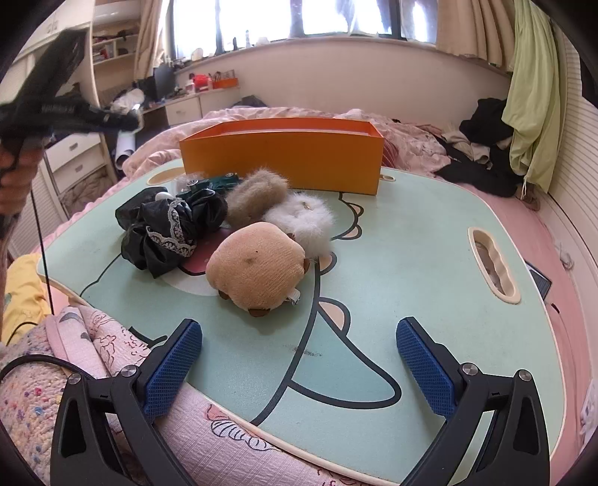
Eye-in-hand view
### camera to the point at column 350, row 285 distance pls
In centimetres, please. Reply in plain English.
The distance from the camera to the point at column 350, row 285 comes out to 14.4 cm.

### depth of the point at column 387, row 294
In centimetres, please. Reply in plain English.
Seen from the camera, the point at column 387, row 294 lies at a depth of 13.8 cm.

### Compared with the point at column 407, row 242, is the point at column 203, row 396 closer to the camera? (Y/N)
Y.

### How far is the point at column 135, row 324 from where the picture was taken? In centimetres, please. Reply in plain English.
The distance from the camera to the point at column 135, row 324 is 11.8 cm.

### From where this photo was taken, how far away is the point at column 276, row 389? In centimetres, please. Reply in plain English.
The point at column 276, row 389 sits 9.4 cm from the camera.

### how far the point at column 203, row 396 from the point at column 329, row 353
In centimetres, please. Reply in plain English.
The point at column 203, row 396 and the point at column 329, row 353 sit about 6.5 cm from each other.

### Could you estimate how far the point at column 329, row 353 is from the camera? In centimetres, please. Reply in plain English.
The distance from the camera to the point at column 329, row 353 is 10.8 cm.

